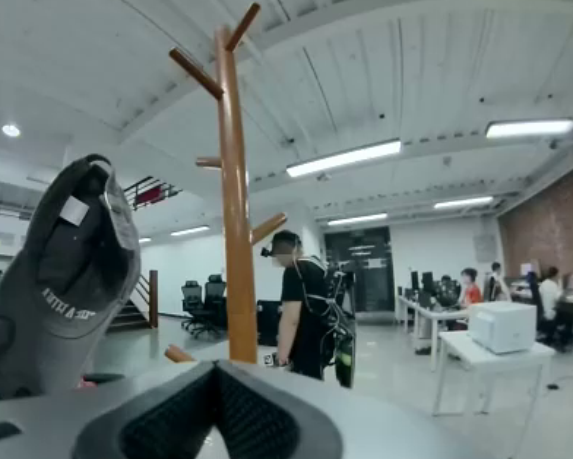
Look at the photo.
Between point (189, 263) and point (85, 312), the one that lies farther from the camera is point (189, 263).
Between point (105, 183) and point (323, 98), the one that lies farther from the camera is point (323, 98).
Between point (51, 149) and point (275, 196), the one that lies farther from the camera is point (275, 196).
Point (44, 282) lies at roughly 0.15m from the camera.
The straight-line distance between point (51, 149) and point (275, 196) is 3.51m.
